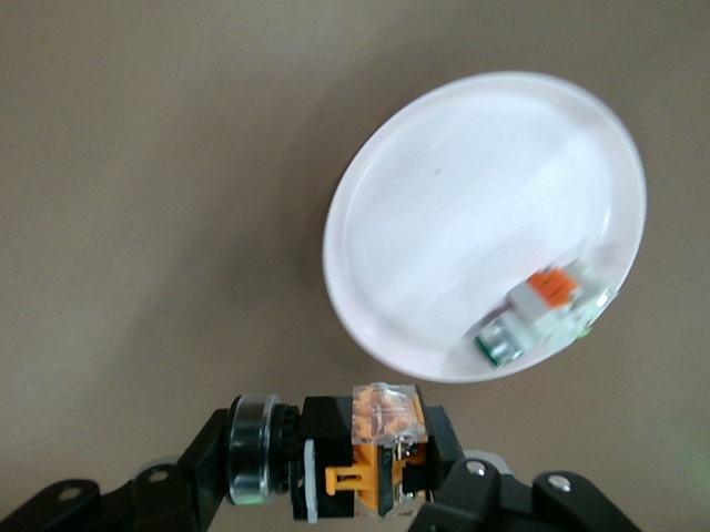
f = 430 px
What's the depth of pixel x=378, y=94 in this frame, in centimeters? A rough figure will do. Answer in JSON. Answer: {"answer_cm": 23}
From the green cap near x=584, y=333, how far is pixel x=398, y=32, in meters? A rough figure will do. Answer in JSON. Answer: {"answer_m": 0.20}
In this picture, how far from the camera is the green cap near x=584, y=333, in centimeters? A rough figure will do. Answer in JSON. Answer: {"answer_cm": 26}
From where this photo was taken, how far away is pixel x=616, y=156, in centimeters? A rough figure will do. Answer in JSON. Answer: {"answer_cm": 24}
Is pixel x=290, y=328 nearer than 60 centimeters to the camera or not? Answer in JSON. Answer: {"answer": true}
